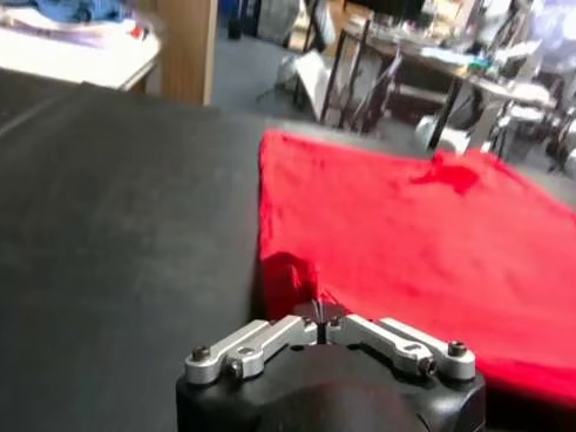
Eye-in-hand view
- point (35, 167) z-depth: 390 millimeters.
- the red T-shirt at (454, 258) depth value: 388 millimeters.
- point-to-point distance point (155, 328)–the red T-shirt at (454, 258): 291 millimeters.
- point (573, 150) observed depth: 1795 millimeters.
